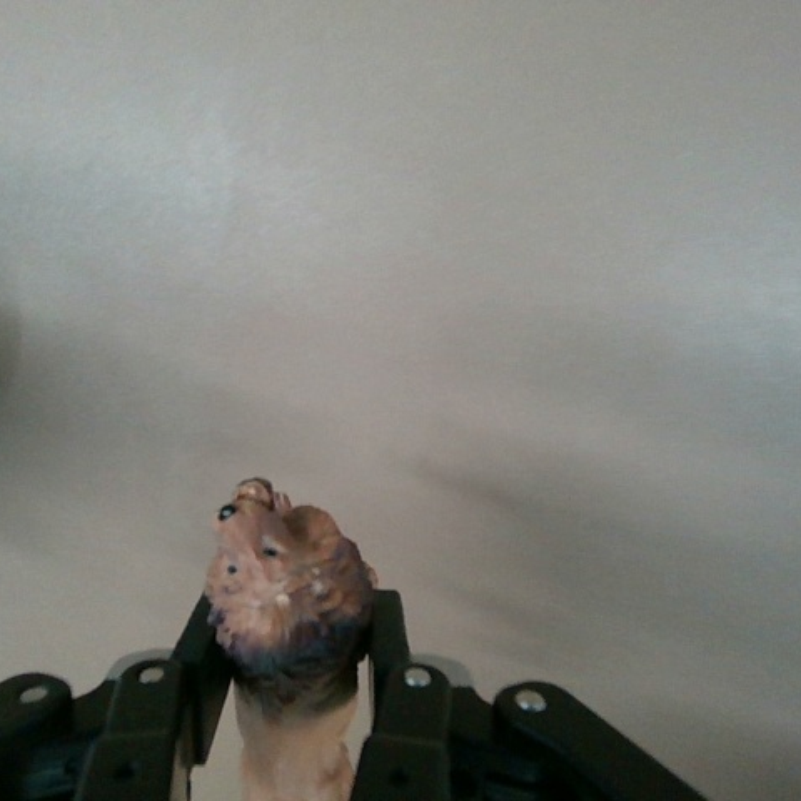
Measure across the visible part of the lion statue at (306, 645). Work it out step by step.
Real span ≈ 3.0 cm
Endpoints: (215, 634), (361, 652)
Apparent span = sqrt((361 - 215)^2 + (652 - 634)^2) = 147 px
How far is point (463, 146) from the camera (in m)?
0.259
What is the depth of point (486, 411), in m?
0.278
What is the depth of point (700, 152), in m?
0.245
